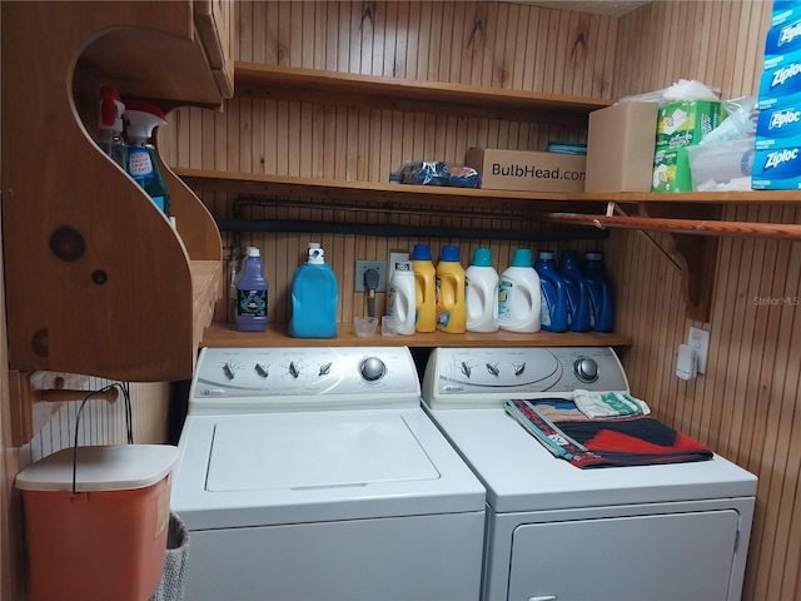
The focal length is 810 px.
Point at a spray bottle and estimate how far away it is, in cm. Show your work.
Location: (145, 150)
Edge pixels: (137, 100), (167, 215)
Apparent size = sqrt((167 - 137)^2 + (215 - 100)^2) = 119 px
Real size ≈ 24.2 cm
Depth = focal length * real size / apparent size = 810 * 24.2 / 119 = 164.7 cm
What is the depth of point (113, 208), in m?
1.308
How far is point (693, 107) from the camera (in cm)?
227.8
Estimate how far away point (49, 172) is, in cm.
130.0
